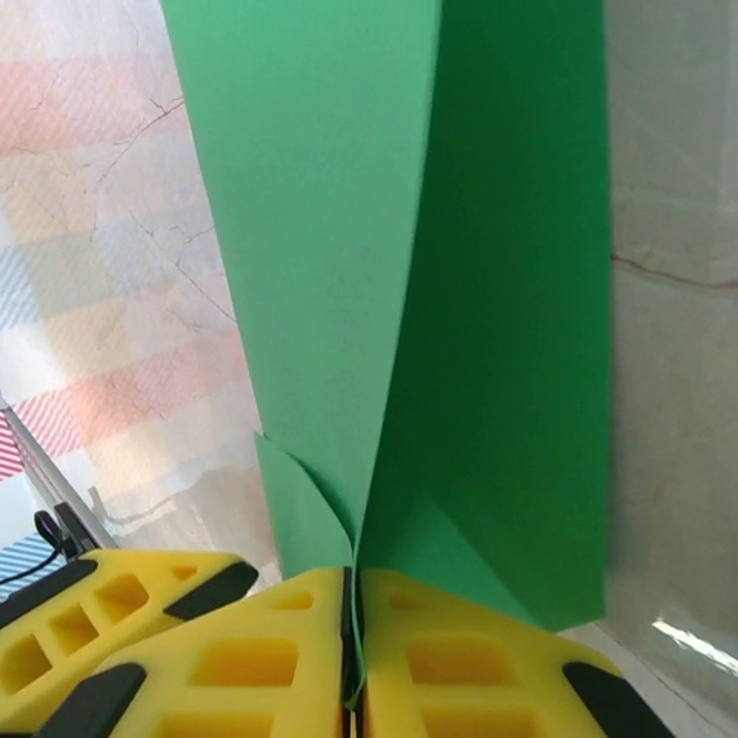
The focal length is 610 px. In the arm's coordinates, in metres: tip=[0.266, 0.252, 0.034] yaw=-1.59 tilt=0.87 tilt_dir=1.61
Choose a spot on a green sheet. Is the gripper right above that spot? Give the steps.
Green sheet: at (403, 152)
Going straight down, the gripper lands at: (408, 560)
Error right in the image: about -0.010 m
Error up in the image: about 0.062 m
Image right, in the arm's axes = (cos(yaw), sin(yaw)) = (cos(-1.59), sin(-1.59)) = (-0.019, -1.000)
Image up, in the arm's axes = (-sin(yaw), cos(yaw)) = (1.000, -0.019)
Move = error right * image right + error up * image up = -0.010 * (-0.019, -1.000) + 0.062 * (1.000, -0.019) = (0.062, 0.009) m
Goal = tip + move = (0.266, 0.252) + (0.062, 0.009) = (0.328, 0.261) m
Length of the move = sqrt(0.062^2 + 0.009^2) = 0.063 m
Lined up (within 0.02 m)? 0.063 >= 0.02, so no
